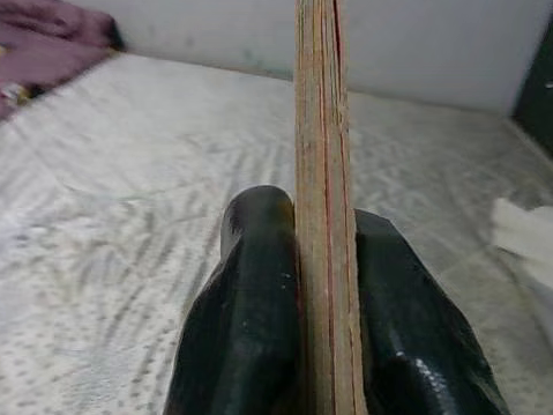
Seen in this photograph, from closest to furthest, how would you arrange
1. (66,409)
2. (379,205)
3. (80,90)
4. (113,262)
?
(66,409)
(113,262)
(379,205)
(80,90)

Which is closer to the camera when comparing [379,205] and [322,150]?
[322,150]

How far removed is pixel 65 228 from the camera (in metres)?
0.71

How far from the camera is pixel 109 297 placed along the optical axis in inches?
23.75

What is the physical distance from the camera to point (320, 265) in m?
0.07

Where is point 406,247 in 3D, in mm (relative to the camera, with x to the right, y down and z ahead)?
(20, 6, 73)

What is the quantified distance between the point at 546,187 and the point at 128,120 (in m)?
0.97

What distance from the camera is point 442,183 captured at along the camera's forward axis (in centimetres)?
102.2

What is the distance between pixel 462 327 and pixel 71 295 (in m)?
0.61

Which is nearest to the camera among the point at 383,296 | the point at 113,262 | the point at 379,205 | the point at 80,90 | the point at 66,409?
the point at 383,296

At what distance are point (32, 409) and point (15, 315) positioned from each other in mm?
137

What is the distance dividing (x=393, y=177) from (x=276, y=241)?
972 mm

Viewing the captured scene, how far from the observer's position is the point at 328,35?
0.281ft

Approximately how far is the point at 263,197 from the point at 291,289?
0.03m

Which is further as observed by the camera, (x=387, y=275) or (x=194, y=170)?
(x=194, y=170)

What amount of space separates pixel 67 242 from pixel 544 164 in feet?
3.69

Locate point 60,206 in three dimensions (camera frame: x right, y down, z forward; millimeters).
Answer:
(-346, -2, 755)

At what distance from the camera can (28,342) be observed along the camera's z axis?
0.53 m

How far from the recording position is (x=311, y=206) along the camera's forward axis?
0.08 meters

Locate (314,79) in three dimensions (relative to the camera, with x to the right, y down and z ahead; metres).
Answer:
(0.007, -0.025, 0.090)

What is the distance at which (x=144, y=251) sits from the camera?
2.261ft

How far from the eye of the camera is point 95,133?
98.5cm
